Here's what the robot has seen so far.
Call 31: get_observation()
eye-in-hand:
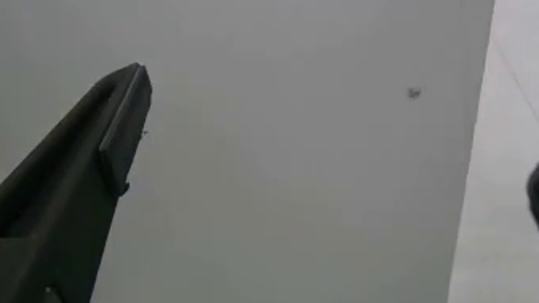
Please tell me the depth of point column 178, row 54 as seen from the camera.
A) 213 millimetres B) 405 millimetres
B
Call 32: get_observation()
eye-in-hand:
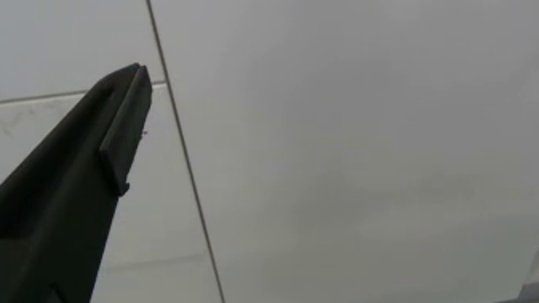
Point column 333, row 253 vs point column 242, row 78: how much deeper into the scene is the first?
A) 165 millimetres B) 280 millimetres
A
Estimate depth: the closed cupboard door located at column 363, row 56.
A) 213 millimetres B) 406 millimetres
B
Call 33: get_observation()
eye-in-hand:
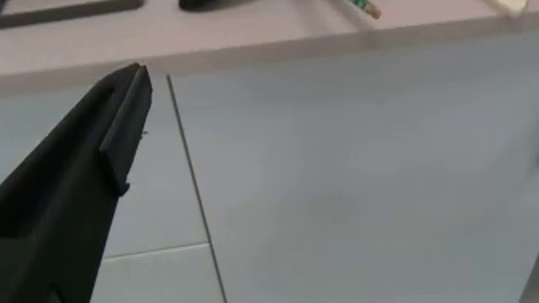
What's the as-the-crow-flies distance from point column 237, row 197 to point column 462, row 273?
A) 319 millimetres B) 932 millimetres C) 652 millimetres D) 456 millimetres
A
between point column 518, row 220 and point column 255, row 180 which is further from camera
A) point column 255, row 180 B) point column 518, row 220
B
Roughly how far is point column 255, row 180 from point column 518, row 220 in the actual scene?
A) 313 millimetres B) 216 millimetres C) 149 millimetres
A
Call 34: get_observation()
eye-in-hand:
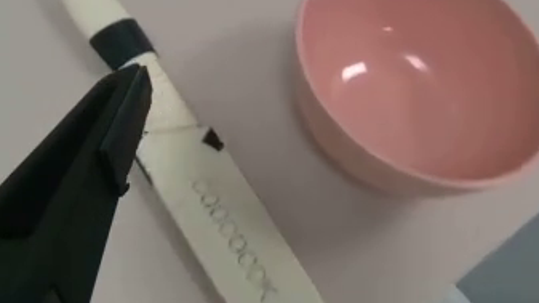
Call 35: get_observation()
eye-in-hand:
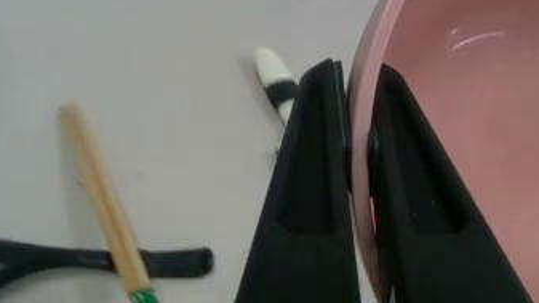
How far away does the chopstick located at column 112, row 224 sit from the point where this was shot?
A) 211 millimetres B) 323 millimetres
B
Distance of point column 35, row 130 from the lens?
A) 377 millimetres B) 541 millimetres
A
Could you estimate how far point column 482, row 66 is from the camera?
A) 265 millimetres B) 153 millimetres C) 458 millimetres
B
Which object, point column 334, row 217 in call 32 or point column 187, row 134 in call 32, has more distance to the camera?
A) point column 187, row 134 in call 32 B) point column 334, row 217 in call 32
B
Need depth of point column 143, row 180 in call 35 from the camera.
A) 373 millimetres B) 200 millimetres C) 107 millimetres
A
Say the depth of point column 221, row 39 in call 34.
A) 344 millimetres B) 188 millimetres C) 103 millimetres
A
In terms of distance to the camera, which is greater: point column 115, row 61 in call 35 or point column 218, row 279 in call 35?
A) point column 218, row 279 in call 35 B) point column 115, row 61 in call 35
B
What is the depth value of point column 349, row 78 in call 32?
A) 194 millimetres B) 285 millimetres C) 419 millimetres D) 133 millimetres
C
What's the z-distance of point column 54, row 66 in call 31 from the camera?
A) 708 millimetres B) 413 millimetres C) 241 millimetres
B
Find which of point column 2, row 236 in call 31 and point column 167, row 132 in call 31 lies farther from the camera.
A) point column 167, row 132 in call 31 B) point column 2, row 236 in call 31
A
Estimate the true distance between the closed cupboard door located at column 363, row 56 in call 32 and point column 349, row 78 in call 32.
22 millimetres
